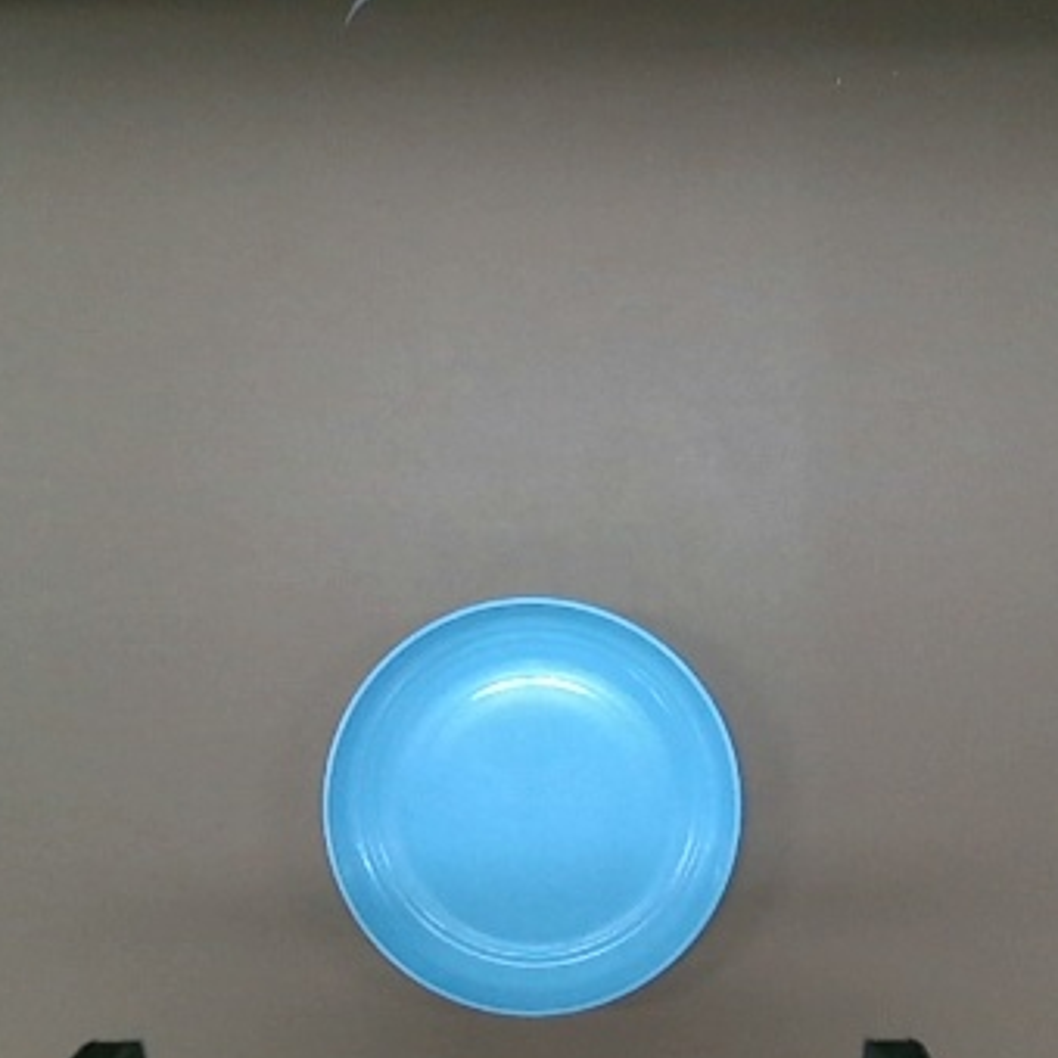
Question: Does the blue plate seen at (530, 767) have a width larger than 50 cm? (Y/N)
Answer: N

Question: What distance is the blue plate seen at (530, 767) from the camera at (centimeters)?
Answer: 58.7 cm

